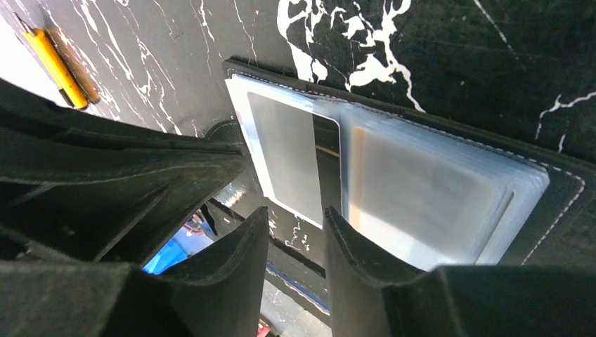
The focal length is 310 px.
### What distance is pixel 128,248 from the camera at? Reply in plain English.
The estimated depth of pixel 128,248 from the camera is 14.2 centimeters.

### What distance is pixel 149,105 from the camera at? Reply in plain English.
The estimated depth of pixel 149,105 from the camera is 28.3 centimeters.

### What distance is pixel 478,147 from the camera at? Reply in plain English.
The estimated depth of pixel 478,147 from the camera is 9.6 centimeters.

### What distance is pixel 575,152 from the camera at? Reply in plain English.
The estimated depth of pixel 575,152 from the camera is 8.5 centimeters.

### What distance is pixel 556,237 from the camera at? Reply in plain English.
The estimated depth of pixel 556,237 from the camera is 10.5 centimeters.

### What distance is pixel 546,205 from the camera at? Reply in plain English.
The estimated depth of pixel 546,205 from the camera is 10.0 centimeters.

